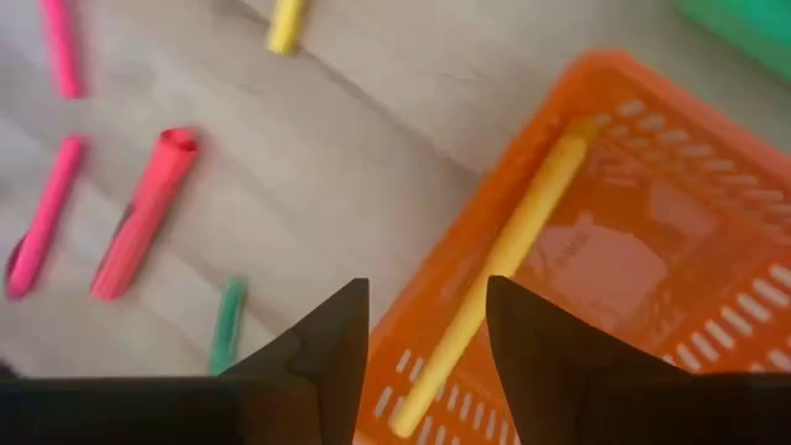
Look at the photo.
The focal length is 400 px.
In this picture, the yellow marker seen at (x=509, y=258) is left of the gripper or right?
right
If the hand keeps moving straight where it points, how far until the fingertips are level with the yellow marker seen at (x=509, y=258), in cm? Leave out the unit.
3.6
